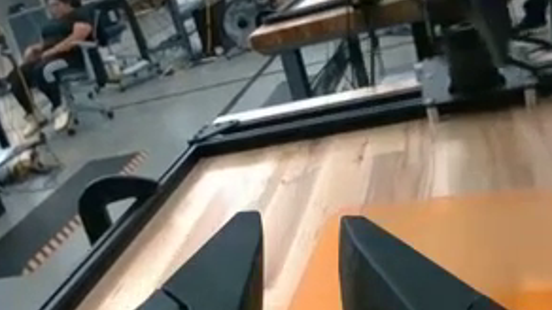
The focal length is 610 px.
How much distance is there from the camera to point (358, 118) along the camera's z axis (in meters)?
0.761

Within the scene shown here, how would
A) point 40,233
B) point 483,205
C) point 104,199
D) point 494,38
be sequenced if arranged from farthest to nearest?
point 40,233
point 104,199
point 483,205
point 494,38

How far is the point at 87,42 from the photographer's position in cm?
486.1

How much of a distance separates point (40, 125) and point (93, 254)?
14.036ft

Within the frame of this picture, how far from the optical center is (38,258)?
2.924m

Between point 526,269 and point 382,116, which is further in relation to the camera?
point 382,116

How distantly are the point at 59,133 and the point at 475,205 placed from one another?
487.5 cm

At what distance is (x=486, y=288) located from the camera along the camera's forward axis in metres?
0.415

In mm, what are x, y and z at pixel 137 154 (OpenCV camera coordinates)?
(-895, -7, 3906)

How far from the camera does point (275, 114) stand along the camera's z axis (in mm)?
850

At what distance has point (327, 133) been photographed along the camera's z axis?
780mm

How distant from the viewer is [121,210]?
0.747 meters

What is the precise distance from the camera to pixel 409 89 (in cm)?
78.5

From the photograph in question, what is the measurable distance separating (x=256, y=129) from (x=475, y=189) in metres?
0.356

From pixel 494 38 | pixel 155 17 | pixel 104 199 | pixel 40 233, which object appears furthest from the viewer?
pixel 155 17

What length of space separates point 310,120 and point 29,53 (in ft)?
14.338

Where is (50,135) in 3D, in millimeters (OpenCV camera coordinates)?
(-1807, -160, 4816)

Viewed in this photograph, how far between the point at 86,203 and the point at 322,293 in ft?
1.418

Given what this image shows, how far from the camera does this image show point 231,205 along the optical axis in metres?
0.663

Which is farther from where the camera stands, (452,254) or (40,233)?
(40,233)

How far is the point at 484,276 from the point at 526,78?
1.145ft

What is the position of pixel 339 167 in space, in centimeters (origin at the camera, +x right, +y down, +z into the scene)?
(6.8, 1.3, 67.4)

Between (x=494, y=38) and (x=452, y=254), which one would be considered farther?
(x=452, y=254)
